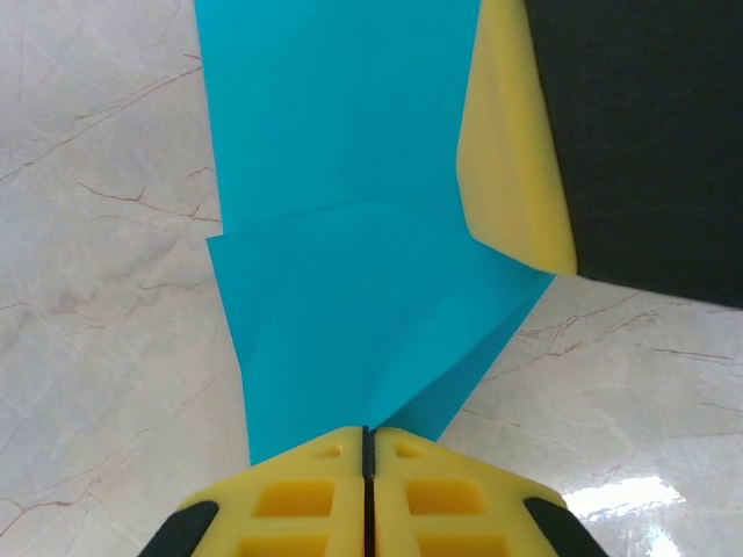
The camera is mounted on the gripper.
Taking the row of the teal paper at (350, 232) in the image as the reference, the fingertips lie below it.
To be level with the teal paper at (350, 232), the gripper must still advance 1.3 in.
